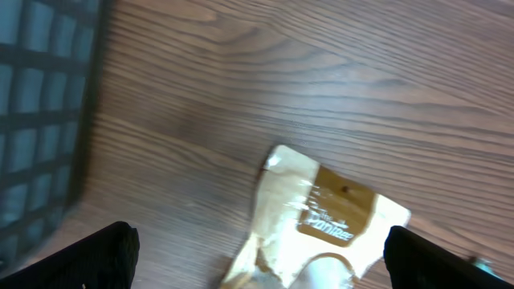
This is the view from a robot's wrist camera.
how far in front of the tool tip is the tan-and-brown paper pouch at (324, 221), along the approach approx. 0.111 metres
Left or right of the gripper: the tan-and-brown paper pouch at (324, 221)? right
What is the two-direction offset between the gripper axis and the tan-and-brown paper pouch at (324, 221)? 0.061 metres right / 0.094 metres down
